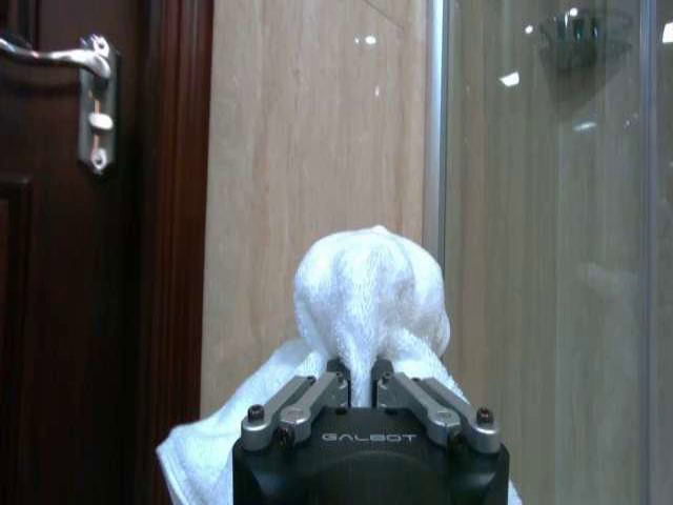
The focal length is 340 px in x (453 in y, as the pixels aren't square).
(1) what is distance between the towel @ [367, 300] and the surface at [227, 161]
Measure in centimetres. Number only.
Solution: 37.3
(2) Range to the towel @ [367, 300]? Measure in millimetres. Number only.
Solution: 221
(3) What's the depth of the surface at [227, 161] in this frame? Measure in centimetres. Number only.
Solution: 51.7
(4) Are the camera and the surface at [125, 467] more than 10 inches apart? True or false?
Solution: true
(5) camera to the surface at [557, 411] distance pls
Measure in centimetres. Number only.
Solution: 58.9
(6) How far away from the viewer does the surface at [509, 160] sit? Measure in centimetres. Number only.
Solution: 67.8
